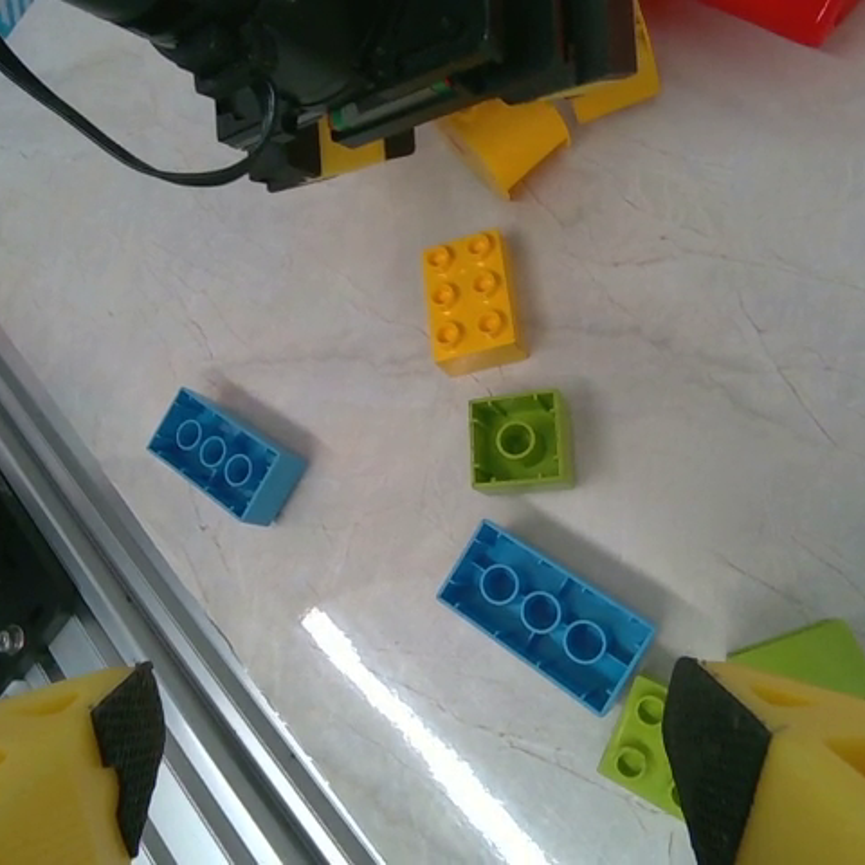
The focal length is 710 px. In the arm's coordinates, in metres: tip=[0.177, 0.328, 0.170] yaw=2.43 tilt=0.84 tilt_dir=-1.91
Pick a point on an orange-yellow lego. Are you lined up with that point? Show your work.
Orange-yellow lego: pixel (469, 301)
Where the gripper would land if lowered straight down: (584, 674)
Gap right in the image ≈ -0.030 m
Gap up in the image ≈ 0.131 m
Image right, in the arm's axes = (cos(yaw), sin(yaw)) = (cos(2.43), sin(2.43)) = (-0.757, 0.653)
Image up, in the arm's axes = (-sin(yaw), cos(yaw)) = (-0.653, -0.757)
Move = gap right × image right + gap up × image up = -0.030 × (-0.757, 0.653) + 0.131 × (-0.653, -0.757) = (-0.063, -0.119) m
Target = tip + move = (0.177, 0.328) + (-0.063, -0.119) = (0.114, 0.209) m
Length of the move = √((-0.063)² + (-0.119)²) = 0.135 m
Lined up (within 0.02 m)? 0.135 ≥ 0.02, so no
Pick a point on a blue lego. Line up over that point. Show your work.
Blue lego: pixel (545, 613)
Where the gripper would land if lowered straight down: (584, 674)
Gap right in the image ≈ -0.011 m
Gap up in the image ≈ 0.019 m
Image right, in the arm's axes = (cos(yaw), sin(yaw)) = (cos(2.43), sin(2.43)) = (-0.757, 0.653)
Image up, in the arm's axes = (-sin(yaw), cos(yaw)) = (-0.653, -0.757)
Move = gap right × image right + gap up × image up = -0.011 × (-0.757, 0.653) + 0.019 × (-0.653, -0.757) = (-0.004, -0.022) m
Target = tip + move = (0.177, 0.328) + (-0.004, -0.022) = (0.173, 0.306) m
Length of the move = √((-0.004)² + (-0.022)²) = 0.022 m
Lined up before the move (within 0.02 m)? 0.022 ≥ 0.02, so no
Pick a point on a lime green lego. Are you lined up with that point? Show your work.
Lime green lego: pixel (521, 440)
Where the gripper would land if lowered straight down: (584, 674)
Gap right in the image ≈ -0.015 m
Gap up in the image ≈ 0.077 m
Image right, in the arm's axes = (cos(yaw), sin(yaw)) = (cos(2.43), sin(2.43)) = (-0.757, 0.653)
Image up, in the arm's axes = (-sin(yaw), cos(yaw)) = (-0.653, -0.757)
Move = gap right × image right + gap up × image up = -0.015 × (-0.757, 0.653) + 0.077 × (-0.653, -0.757) = (-0.039, -0.068) m
Target = tip + move = (0.177, 0.328) + (-0.039, -0.068) = (0.138, 0.260) m
Length of the move = √((-0.039)² + (-0.068)²) = 0.078 m
Lined up (within 0.02 m)? 0.078 ≥ 0.02, so no
